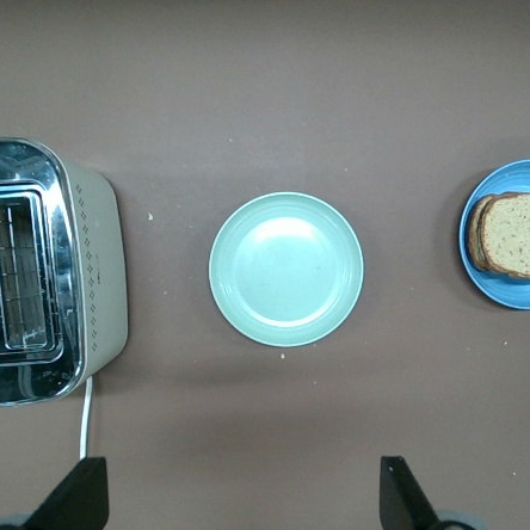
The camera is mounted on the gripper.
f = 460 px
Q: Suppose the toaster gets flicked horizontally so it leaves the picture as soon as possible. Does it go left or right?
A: Left
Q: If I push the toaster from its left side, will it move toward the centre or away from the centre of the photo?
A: Toward the centre
